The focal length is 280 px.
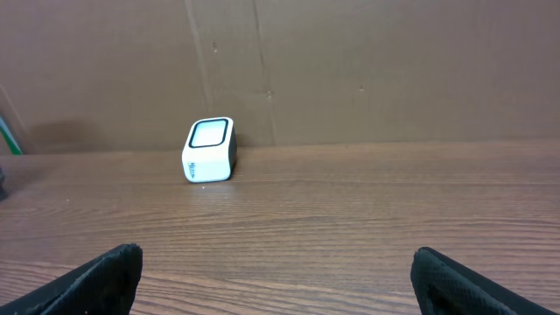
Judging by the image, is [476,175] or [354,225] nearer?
[354,225]

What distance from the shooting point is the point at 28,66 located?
71.8 cm

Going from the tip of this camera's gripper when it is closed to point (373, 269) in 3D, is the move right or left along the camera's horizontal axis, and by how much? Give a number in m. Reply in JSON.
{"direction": "right", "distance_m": 0.104}

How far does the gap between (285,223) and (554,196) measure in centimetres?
35.8

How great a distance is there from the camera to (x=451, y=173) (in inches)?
17.78

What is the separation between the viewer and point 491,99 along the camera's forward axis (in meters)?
0.51

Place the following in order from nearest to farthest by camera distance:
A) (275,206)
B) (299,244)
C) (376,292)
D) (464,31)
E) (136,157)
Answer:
(376,292), (299,244), (275,206), (464,31), (136,157)

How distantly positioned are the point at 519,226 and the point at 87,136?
0.93m

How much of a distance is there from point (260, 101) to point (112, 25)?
365 millimetres

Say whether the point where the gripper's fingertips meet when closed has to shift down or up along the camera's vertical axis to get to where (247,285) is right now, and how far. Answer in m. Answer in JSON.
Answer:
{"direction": "down", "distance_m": 0.107}

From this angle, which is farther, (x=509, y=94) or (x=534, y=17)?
(x=509, y=94)

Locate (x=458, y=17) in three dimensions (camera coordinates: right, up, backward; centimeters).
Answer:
(30.0, 23.0, -46.7)

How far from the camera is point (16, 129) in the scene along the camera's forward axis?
0.82 meters

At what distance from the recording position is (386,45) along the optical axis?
0.51 metres

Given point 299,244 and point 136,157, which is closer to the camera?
point 299,244

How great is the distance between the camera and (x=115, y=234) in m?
0.43

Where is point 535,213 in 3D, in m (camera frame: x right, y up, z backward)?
(0.318, -0.071, -0.348)

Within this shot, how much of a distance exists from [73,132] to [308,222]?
73.6 centimetres

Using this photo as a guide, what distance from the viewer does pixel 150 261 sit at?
365mm

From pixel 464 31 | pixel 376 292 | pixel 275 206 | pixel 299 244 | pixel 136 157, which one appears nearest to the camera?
pixel 376 292

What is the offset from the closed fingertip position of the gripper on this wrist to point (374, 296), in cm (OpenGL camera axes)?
(9.6, -10.3, -18.3)

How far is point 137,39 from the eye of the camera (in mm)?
617

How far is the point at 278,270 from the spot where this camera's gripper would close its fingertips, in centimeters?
24.8

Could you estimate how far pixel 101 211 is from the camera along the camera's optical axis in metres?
0.49

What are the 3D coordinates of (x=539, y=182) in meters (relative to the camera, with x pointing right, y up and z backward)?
(0.375, -0.037, -0.403)

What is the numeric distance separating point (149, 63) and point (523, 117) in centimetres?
75.7

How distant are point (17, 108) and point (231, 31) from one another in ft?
2.24
